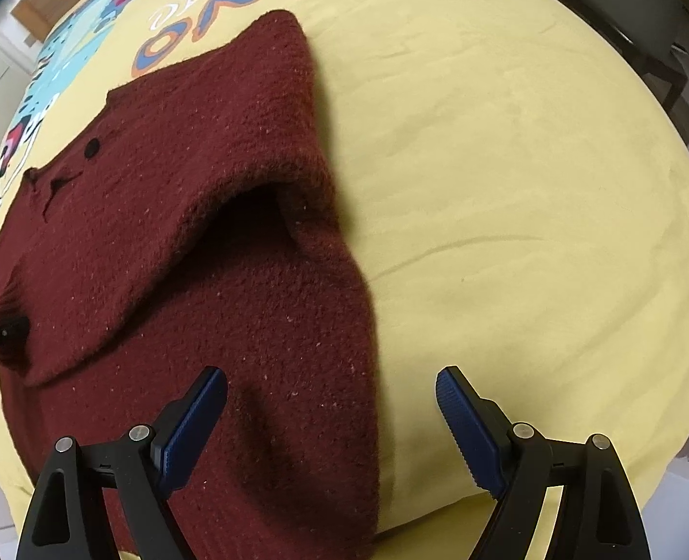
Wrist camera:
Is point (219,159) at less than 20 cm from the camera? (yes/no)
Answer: yes
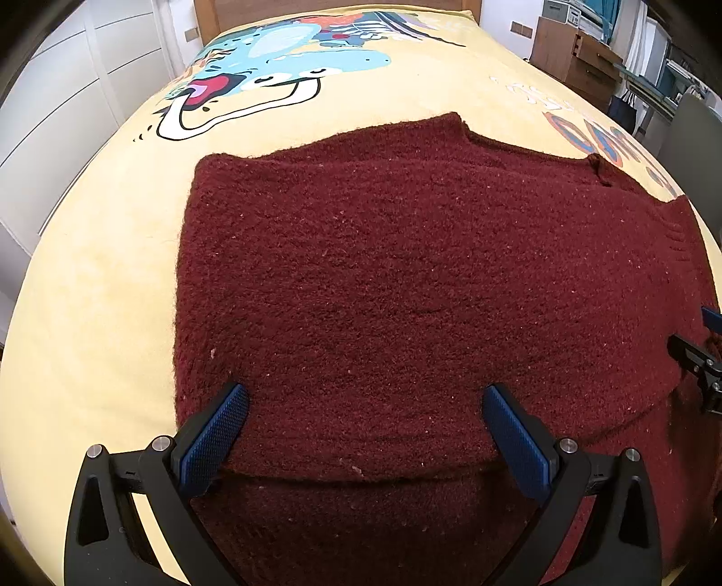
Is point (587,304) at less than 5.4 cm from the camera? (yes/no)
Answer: no
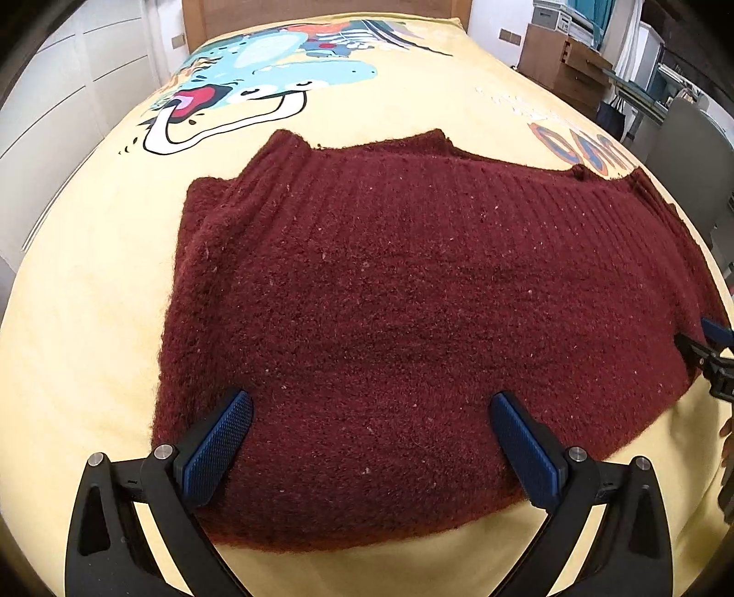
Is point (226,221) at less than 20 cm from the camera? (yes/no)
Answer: yes
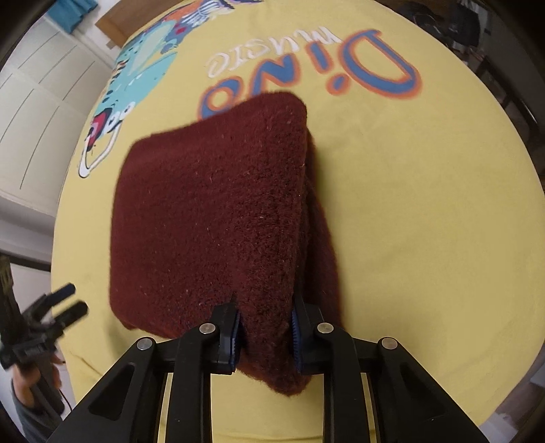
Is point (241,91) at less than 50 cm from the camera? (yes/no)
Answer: yes
